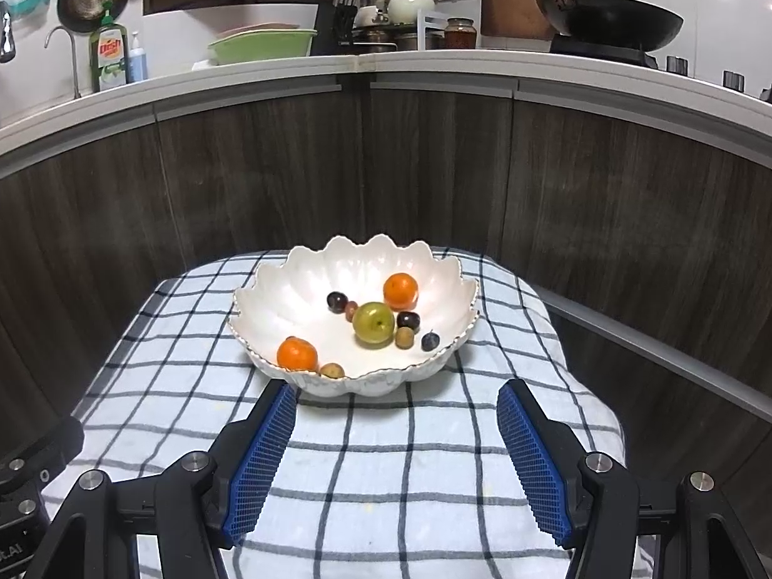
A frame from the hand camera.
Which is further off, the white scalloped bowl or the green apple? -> white scalloped bowl
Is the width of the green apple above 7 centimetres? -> No
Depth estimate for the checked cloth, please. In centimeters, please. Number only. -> 29.9
